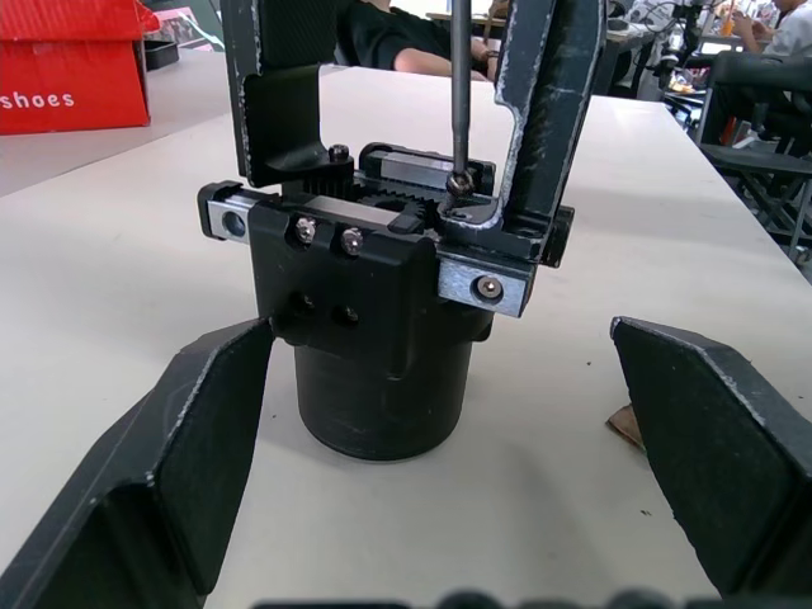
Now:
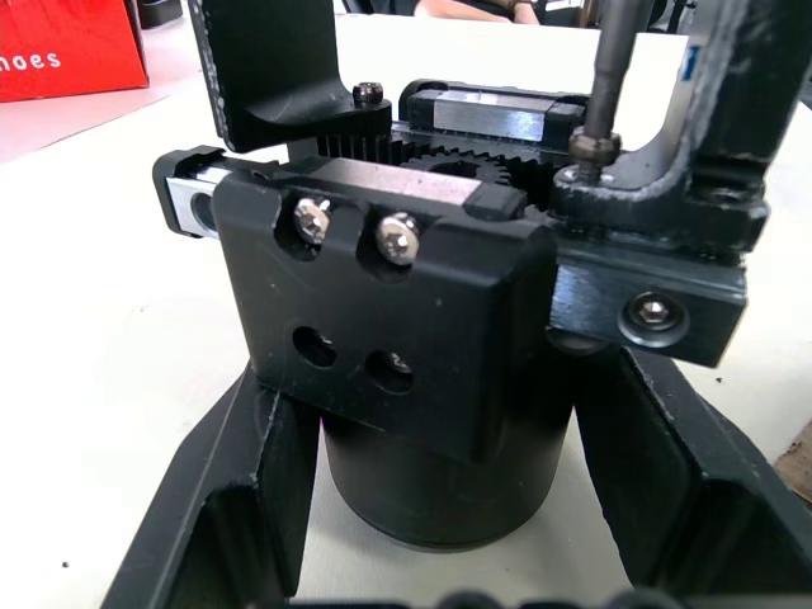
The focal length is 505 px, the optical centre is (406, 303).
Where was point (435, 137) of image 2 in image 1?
[382, 183]
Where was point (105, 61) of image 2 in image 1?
[113, 102]
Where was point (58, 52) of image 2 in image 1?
[73, 94]
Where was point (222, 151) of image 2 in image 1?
[241, 185]
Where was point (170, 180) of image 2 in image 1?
[210, 202]
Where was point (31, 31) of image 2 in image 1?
[51, 75]
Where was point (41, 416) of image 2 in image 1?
[80, 375]
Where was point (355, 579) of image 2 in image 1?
[314, 478]
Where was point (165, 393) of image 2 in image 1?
hidden
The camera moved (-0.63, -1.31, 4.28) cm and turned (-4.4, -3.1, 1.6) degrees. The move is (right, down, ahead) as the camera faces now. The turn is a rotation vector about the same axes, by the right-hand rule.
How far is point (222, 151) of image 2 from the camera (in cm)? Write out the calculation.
In image 1: (241, 185)
Lens distortion: small
Without the rotation = (241, 185) rotated by (4.4, 3.1, -1.6) degrees = (264, 150)
Disparity in x = 264 - 222 = 42 px
Pixels from centre = 264 - 406 = -142 px
Depth = (focal length × move right - pixels from centre × move ahead) / disparity = (505 × (-0.63) - (-142) × 4.28) / 42 = (-318.15 - (-607.76)) / 42 = 289.61 / 42 = 6.9 cm
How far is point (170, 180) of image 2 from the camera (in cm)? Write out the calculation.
In image 1: (210, 202)
Lens distortion: small
Without the rotation = (210, 202) rotated by (4.4, 3.1, -1.6) degrees = (234, 169)
Disparity in x = 234 - 170 = 64 px
Pixels from centre = 234 - 406 = -172 px
Depth = (focal length × move right - pixels from centre × move ahead) / disparity = (505 × (-0.63) - (-172) × 4.28) / 64 = (-318.15 - (-736.16)) / 64 = 418.01 / 64 = 6.5 cm
